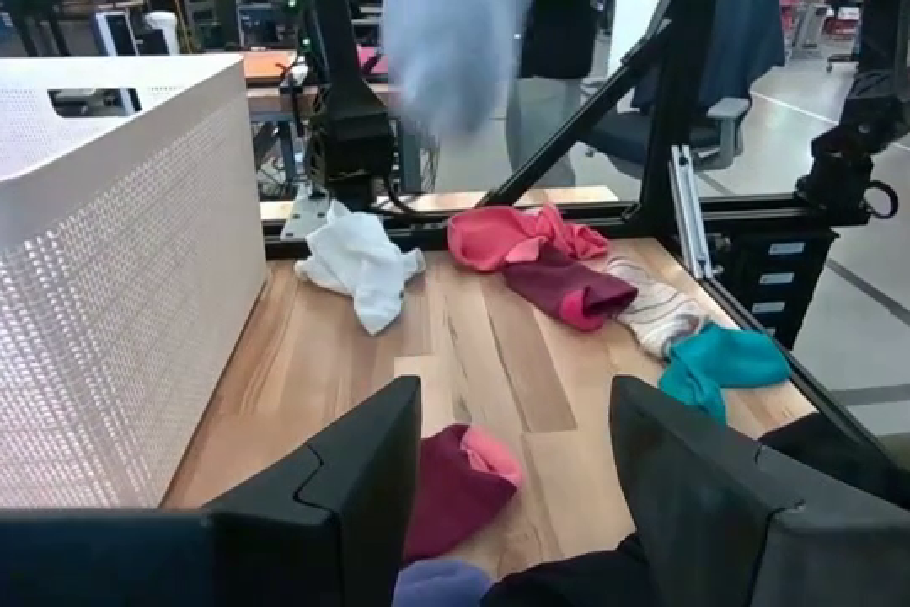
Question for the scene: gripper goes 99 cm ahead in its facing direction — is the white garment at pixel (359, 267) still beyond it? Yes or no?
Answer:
no
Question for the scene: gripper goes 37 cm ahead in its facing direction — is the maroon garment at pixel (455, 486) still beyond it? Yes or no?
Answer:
no
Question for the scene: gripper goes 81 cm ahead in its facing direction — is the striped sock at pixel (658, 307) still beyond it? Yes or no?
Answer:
no
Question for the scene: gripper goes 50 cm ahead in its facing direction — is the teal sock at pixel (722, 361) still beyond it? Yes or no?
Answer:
no
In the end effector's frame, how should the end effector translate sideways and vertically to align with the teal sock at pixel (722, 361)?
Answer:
19 cm right / 13 cm down
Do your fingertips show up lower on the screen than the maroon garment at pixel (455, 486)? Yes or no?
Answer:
no
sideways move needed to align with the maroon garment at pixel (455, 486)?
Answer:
2 cm left
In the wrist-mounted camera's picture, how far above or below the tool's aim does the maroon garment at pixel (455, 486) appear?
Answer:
16 cm down
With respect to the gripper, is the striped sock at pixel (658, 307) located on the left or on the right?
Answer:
right
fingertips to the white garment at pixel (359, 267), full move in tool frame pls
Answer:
12 cm left / 9 cm down / 42 cm forward
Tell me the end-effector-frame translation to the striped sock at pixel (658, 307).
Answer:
16 cm right / 12 cm down / 38 cm forward
